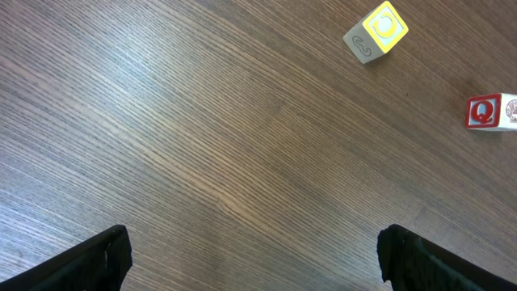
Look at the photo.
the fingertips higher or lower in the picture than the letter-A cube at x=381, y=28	Lower.
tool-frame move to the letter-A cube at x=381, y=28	Right: 93mm, up: 65mm, forward: 147mm.
